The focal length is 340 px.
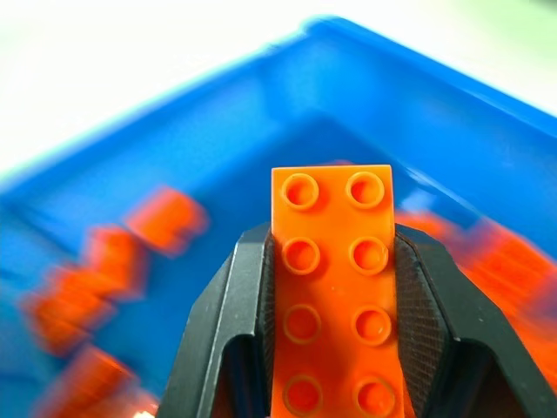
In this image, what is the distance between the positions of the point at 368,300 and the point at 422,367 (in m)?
0.020

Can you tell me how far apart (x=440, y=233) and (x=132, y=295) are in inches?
5.88

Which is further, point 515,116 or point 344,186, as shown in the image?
point 515,116

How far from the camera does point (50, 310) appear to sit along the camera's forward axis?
15.7cm

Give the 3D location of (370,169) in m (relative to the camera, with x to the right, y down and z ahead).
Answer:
(0.025, -0.010, 0.090)

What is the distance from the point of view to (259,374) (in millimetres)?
63

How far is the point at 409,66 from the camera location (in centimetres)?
16.9

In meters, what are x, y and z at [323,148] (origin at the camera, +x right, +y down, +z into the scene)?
(0.030, -0.036, 0.207)

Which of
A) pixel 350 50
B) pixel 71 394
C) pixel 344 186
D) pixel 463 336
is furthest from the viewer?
pixel 350 50

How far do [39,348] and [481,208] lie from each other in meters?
0.216

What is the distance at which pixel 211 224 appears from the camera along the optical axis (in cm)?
18.1

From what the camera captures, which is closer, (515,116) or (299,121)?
(515,116)

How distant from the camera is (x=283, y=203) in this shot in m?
0.089

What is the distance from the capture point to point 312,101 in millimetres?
214

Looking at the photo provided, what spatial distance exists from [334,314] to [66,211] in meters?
0.152

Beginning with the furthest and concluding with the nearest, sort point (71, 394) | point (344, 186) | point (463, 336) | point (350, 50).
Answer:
point (350, 50), point (71, 394), point (344, 186), point (463, 336)

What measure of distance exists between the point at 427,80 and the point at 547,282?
10.2 cm

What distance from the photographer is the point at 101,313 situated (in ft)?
0.514

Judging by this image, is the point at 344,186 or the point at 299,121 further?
the point at 299,121

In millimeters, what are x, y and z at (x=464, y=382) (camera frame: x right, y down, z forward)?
(33, 31, 60)

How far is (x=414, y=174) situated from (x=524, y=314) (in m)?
0.087

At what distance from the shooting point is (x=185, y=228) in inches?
6.97

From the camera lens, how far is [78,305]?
15.7 centimetres
